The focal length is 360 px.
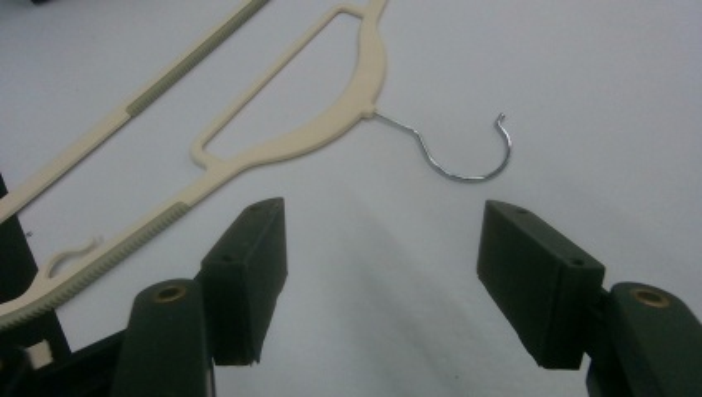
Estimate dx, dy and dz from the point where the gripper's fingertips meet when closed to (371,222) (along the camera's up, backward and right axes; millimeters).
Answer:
(-3, -61, 2)

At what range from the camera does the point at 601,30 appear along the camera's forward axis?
228 millimetres

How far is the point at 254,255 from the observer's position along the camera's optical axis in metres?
0.07

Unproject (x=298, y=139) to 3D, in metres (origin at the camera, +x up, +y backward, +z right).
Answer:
(0.032, -0.195, -0.027)

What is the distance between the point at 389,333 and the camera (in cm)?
15.0

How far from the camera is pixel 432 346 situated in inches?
5.78

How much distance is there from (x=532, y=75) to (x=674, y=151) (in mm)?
82

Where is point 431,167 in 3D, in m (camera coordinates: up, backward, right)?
(0.016, -0.186, 0.042)

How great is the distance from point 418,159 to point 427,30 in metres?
0.10

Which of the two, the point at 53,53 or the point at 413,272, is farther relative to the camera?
the point at 53,53

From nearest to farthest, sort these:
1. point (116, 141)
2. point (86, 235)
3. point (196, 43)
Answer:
point (86, 235)
point (116, 141)
point (196, 43)

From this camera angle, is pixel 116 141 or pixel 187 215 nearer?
pixel 187 215

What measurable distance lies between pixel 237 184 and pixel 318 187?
42 mm

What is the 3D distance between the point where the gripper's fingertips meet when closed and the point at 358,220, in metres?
0.06

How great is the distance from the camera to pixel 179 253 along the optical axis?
170mm

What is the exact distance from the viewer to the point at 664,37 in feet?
0.73

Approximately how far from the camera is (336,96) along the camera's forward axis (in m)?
0.21

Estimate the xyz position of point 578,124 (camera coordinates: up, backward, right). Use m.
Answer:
(0.041, -0.195, 0.125)

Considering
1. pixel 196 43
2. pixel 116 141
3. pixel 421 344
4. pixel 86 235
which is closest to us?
pixel 421 344

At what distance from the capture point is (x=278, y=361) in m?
0.15

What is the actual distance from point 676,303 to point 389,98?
168 millimetres

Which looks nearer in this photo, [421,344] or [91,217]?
[421,344]

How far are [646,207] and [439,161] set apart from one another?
10.0 cm

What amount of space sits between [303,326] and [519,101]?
16.8cm

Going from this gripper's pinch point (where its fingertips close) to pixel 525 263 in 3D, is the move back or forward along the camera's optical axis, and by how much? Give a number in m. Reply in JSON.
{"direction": "back", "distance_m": 0.031}

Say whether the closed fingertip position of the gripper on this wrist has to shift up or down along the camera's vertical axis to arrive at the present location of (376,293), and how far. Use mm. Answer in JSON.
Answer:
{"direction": "down", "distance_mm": 33}

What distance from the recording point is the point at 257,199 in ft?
0.60
